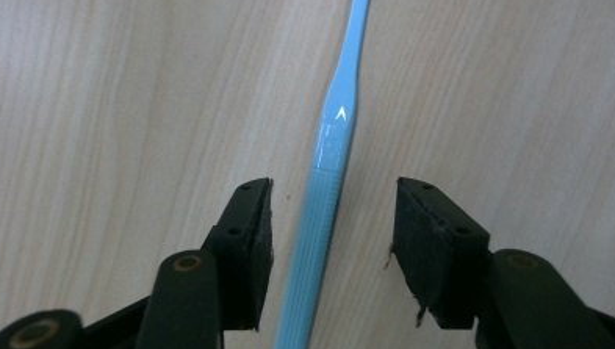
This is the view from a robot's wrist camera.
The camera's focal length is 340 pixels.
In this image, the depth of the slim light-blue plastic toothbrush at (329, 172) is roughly 132 millimeters.
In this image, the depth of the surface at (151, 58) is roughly 142 millimeters.
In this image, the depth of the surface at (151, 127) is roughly 144 millimeters.
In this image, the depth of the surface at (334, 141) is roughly 130 millimeters.
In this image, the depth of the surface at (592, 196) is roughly 120 millimeters.
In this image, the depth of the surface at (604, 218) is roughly 120 millimeters.
